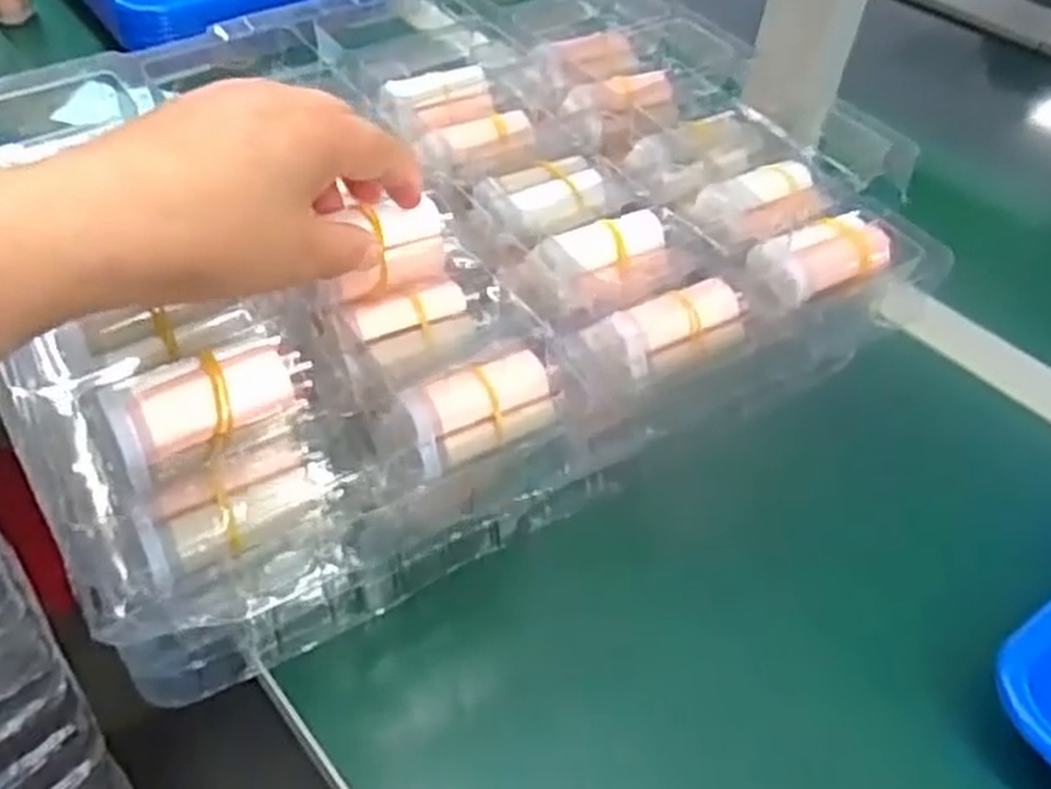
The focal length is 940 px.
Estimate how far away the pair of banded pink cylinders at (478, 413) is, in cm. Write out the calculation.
Endpoints: (414, 435), (551, 377)
Real size ≈ 5.9 cm
Size in the image = sqrt((551 - 414)^2 + (435 - 377)^2) = 149 px
Distance = focal length * real size / size in the image = 940 * 5.9 / 149 = 37.2 cm
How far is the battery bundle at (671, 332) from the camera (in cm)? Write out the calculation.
Endpoints: (600, 358), (732, 287)
Real size ≈ 6.5 cm
Size in the image = sqrt((732 - 600)^2 + (358 - 287)^2) = 150 px
Distance = focal length * real size / size in the image = 940 * 6.5 / 150 = 40.7 cm
